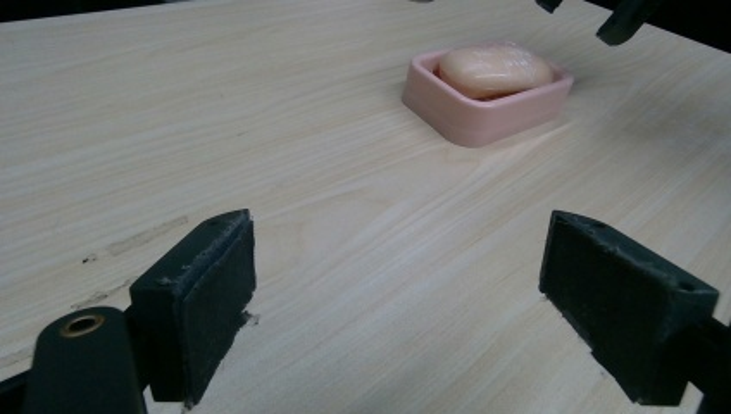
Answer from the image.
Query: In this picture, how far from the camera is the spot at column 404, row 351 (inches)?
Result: 6.6 inches
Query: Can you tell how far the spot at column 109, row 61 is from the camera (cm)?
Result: 30.7 centimeters
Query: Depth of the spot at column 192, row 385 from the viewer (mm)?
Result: 66 millimeters
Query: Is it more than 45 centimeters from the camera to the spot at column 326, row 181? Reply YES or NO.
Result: NO
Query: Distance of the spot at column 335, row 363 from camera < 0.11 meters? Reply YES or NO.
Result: NO
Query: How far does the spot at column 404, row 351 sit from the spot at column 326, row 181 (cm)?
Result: 11.4 centimeters
